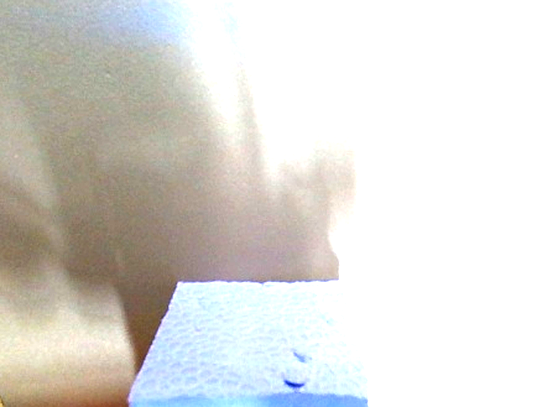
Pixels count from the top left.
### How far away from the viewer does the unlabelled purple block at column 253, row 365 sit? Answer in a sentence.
It's roughly 119 millimeters from the lens.

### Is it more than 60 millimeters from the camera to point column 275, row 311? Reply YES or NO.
YES

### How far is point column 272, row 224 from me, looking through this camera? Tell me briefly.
161 millimeters.

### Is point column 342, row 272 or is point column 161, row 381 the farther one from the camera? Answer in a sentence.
Point column 342, row 272 is further.

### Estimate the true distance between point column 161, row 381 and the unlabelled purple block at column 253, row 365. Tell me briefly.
Straight line: 23 millimeters.

